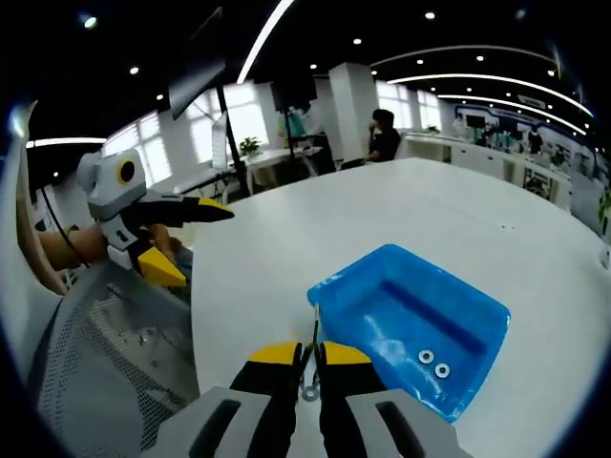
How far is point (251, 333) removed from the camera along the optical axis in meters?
0.216

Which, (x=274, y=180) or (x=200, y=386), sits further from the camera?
(x=274, y=180)

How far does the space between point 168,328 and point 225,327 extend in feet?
0.282

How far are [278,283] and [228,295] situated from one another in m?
0.079

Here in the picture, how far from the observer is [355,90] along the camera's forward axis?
2985mm

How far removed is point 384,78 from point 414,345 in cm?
597.2

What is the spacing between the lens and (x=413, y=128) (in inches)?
181.45

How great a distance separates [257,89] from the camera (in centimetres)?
324.8

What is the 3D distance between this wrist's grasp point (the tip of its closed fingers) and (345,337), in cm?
4.2

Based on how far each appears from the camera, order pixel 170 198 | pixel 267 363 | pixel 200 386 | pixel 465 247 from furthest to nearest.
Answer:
pixel 465 247 > pixel 170 198 > pixel 200 386 > pixel 267 363

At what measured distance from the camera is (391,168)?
78.4 centimetres

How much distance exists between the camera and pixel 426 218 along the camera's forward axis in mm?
375

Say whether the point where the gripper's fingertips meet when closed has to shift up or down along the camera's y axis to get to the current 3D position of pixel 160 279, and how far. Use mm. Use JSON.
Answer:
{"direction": "up", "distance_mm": 33}

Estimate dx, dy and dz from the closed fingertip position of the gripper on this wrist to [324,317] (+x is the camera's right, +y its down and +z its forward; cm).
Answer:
(1.1, 0.6, 5.3)

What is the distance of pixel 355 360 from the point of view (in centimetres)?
8.0

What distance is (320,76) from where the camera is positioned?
348.3 cm

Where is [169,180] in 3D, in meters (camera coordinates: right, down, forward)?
(-2.844, -1.311, 3.282)

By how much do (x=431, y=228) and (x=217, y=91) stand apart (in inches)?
40.02

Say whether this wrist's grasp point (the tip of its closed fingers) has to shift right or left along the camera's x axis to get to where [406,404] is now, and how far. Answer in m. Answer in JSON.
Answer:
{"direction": "right", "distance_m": 0.028}

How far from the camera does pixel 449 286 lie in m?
0.164

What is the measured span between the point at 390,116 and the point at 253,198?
5.594 feet

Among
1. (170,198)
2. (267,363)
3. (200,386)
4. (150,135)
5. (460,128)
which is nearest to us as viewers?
(267,363)

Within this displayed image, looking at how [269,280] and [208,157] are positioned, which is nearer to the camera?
[269,280]

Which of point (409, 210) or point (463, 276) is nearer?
point (463, 276)

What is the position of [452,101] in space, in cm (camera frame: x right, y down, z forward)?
(520.7, -518.1, 446.2)

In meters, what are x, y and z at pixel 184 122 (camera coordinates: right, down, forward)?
(-2.478, -2.455, 2.943)

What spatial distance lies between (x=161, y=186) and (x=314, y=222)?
14.112 feet
